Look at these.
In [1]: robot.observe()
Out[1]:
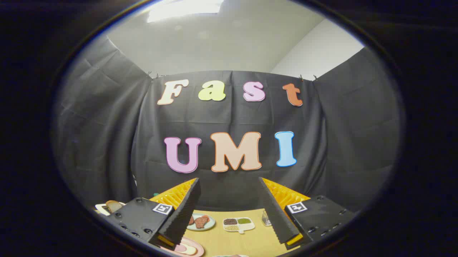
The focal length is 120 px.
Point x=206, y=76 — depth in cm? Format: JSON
{"result_cm": 96.8}
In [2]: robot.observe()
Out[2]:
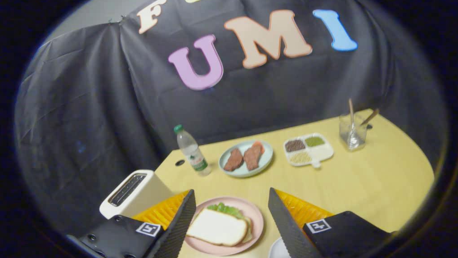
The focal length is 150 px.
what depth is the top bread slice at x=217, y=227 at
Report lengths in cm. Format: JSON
{"result_cm": 26.0}
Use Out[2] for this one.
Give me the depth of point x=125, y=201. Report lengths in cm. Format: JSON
{"result_cm": 23.9}
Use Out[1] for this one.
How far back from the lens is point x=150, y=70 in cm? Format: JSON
{"result_cm": 167.0}
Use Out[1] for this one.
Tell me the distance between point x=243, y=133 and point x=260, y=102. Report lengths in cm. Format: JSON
{"result_cm": 34.6}
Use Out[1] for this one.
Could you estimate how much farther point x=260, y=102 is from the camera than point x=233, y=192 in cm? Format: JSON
{"result_cm": 20.2}
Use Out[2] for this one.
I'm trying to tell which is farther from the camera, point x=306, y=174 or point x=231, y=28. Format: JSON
{"result": "point x=231, y=28"}
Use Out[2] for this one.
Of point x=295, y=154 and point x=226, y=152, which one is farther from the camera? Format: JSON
{"result": "point x=226, y=152"}
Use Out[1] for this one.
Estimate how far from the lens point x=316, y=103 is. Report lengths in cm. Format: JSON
{"result_cm": 91.8}
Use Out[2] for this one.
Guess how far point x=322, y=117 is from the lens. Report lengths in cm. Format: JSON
{"result_cm": 61.4}
